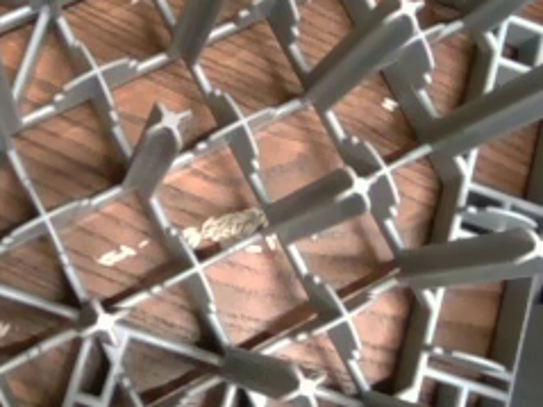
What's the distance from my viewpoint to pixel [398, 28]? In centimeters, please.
I'd say 21.1 centimeters.
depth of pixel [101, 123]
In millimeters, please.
Pixel [101, 123] sits about 271 millimeters away.
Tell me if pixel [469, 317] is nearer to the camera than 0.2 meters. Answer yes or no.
no
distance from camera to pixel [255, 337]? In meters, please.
0.277 meters from the camera.
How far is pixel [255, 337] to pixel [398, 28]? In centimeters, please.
roughly 12.5 centimeters
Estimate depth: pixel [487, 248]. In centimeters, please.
Close to 22.7 centimeters.
